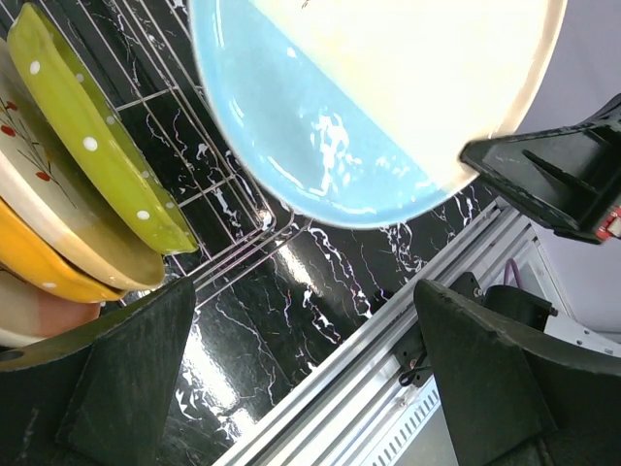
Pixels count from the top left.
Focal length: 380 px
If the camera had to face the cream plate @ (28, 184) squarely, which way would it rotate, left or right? left
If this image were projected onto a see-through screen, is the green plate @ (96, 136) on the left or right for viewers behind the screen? right
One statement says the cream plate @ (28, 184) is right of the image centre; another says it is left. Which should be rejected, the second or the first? the first
